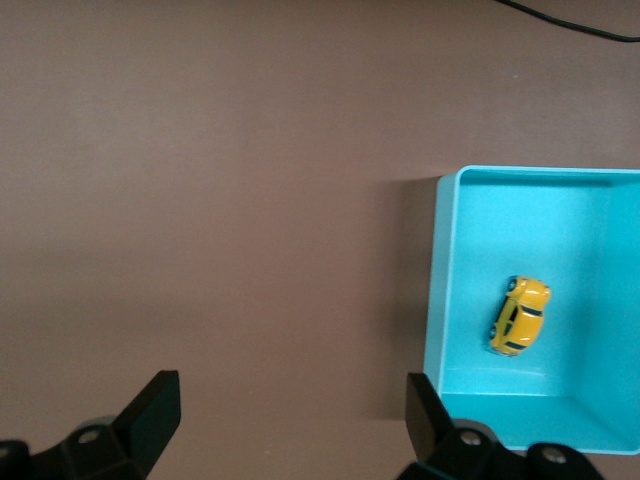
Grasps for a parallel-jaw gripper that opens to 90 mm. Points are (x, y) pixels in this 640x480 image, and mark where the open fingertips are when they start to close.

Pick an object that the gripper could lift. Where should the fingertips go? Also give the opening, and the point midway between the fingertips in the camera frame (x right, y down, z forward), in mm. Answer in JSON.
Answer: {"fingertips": [[485, 317], [545, 309]], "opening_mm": 82, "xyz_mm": [263, 98, 524]}

